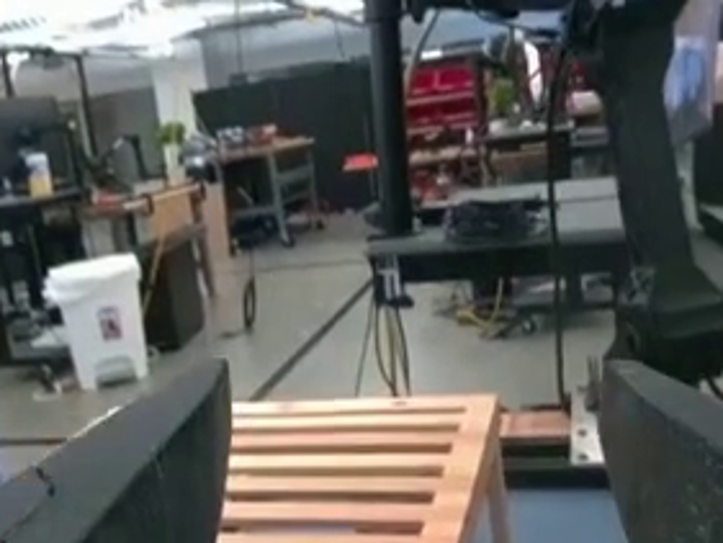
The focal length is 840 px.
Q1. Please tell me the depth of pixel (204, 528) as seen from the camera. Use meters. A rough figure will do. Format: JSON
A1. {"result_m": 0.1}

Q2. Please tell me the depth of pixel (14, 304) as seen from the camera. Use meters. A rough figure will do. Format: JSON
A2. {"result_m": 4.6}

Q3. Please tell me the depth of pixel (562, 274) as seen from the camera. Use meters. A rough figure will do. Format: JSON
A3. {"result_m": 1.1}

